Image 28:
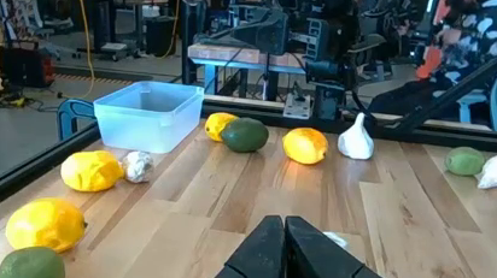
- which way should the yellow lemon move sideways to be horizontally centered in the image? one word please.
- Right.
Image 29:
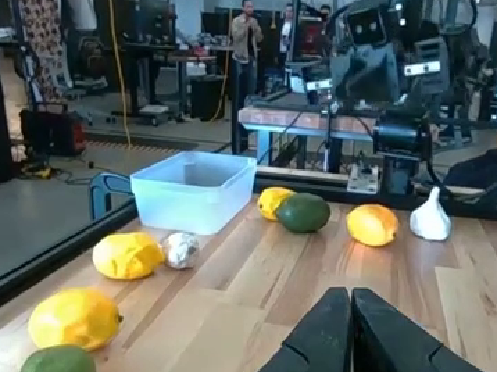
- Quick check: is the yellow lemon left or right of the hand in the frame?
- Left.
